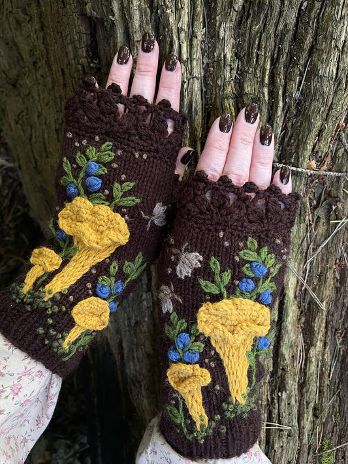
Input: Report the depth value at the twig near [311, 170]. (in cm) Answer in JSON.
Output: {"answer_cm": 44.2}
Input: Compute the depth of the spot at [263, 290] in camera coordinates. (in cm) Answer in JSON.
Output: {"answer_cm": 40.5}
Input: How far is the embroidered vine near [93, 179] from where the picture was taken (cm)? Answer in JSON.
Output: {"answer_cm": 40.6}
Input: When you look at this photo, can you tell me which of the two, the yellow chanterelle mushroom embroidery near [234, 336] or the spot at [326, 397], is positioned farther away from the camera that took it? Answer in JSON.
Output: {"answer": "spot at [326, 397]"}
Input: Give the depth of the mushroom cap near [93, 224] relative to the camera. (in cm) Answer in JSON.
Output: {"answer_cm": 40.2}
Input: The spot at [44, 318] is how far from the camera (cm)? Answer in JSON.
Output: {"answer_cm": 40.5}
